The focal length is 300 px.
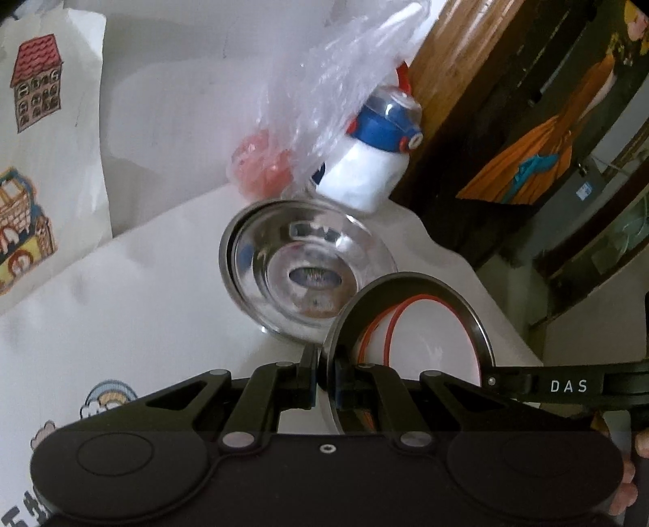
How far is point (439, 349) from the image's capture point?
17.3 cm

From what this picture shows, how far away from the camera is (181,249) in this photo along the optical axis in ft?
0.868

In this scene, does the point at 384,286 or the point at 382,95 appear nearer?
the point at 384,286

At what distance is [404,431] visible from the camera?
6.1cm

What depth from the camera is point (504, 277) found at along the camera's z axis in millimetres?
1628

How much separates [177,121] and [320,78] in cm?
13.0

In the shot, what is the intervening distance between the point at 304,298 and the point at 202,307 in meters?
0.092

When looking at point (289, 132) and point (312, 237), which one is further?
point (312, 237)

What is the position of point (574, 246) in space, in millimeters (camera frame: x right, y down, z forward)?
(1770, -235, 1619)

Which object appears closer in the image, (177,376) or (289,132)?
(177,376)

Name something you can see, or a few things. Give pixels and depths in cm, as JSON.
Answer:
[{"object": "dark-rimmed plate", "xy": [410, 284], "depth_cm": 17.4}, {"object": "shiny steel plate", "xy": [300, 268], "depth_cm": 29.3}, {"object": "blue lid", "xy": [380, 131], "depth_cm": 28.1}]

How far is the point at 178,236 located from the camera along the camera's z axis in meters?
0.271

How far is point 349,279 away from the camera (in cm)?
30.1

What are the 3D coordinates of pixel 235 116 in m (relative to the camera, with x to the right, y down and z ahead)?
(-0.094, -0.167, 0.268)

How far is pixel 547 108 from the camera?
0.485 metres

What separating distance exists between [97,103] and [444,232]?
2.906 ft

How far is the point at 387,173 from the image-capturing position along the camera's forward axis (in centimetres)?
31.9

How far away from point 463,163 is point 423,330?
1.823ft
